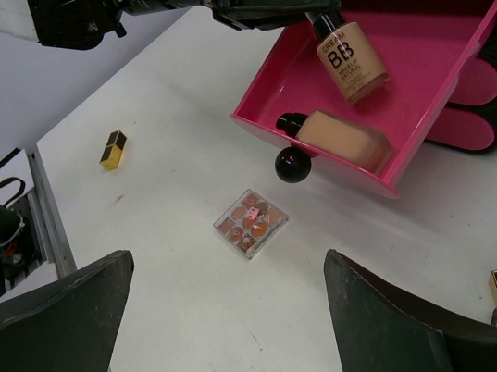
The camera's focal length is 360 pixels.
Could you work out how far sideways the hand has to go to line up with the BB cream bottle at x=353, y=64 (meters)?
Looks like 0.087 meters to the right.
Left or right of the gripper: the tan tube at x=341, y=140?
Right for the tan tube at x=341, y=140.
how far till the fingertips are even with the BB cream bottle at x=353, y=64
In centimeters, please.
Roughly 17.9 centimeters ahead of the tips.
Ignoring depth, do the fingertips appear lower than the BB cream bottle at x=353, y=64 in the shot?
Yes.
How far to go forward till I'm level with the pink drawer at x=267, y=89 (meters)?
Something like 0.241 meters.
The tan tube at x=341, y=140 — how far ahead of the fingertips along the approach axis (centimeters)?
About 13.8 centimeters along the axis.
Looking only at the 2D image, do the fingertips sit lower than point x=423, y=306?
No.
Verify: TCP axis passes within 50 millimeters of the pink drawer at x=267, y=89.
no
